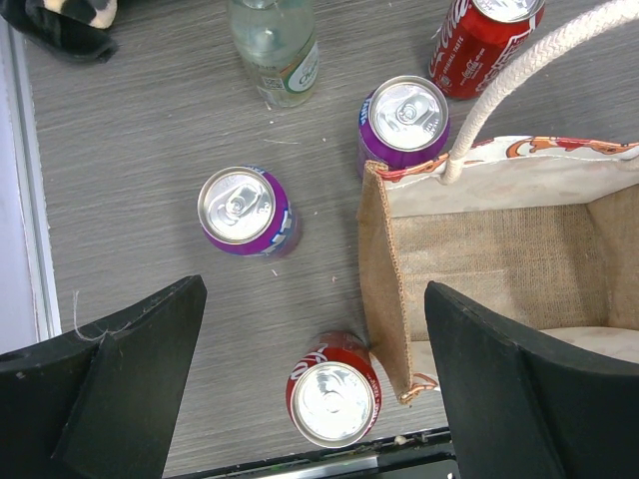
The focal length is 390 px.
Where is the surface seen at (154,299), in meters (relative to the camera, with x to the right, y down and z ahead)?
(-0.049, 0.017, 0.114)

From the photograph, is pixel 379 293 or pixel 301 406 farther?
pixel 379 293

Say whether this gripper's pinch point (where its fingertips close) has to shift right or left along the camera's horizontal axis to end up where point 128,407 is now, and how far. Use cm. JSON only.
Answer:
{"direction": "left", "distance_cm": 4.2}

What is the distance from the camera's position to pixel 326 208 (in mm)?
378

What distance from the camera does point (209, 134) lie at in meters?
0.393

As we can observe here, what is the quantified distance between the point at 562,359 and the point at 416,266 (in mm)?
297

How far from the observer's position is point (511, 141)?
0.224m

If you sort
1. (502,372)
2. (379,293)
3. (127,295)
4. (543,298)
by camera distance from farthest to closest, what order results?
(127,295)
(543,298)
(379,293)
(502,372)

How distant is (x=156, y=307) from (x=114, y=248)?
12.73 inches

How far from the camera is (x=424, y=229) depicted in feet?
1.214

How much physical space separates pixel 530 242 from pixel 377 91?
0.210 meters

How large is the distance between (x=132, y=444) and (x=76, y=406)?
0.093 ft

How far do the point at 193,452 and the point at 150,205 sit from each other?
0.794ft

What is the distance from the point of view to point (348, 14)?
15.55 inches

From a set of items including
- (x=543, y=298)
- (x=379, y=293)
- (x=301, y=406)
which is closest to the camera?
(x=301, y=406)

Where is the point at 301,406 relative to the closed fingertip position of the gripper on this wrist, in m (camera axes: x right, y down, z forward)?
(-0.010, 0.090, 0.102)

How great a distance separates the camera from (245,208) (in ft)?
0.873

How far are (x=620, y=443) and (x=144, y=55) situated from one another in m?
0.473

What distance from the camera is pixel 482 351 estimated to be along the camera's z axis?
0.318 feet

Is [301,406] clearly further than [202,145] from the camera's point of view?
No

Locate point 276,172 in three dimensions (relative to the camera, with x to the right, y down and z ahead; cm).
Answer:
(-4.3, -6.8, 38.5)

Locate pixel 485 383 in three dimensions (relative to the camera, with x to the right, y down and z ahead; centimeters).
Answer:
(4.1, 3.5, 9.5)

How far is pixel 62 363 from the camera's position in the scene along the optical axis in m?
0.068

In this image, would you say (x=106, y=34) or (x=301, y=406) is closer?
(x=301, y=406)

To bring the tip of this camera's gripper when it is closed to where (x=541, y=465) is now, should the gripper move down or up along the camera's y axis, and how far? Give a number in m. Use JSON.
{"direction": "down", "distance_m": 0.027}

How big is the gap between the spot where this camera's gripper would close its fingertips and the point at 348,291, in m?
0.224

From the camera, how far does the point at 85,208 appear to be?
0.394 meters
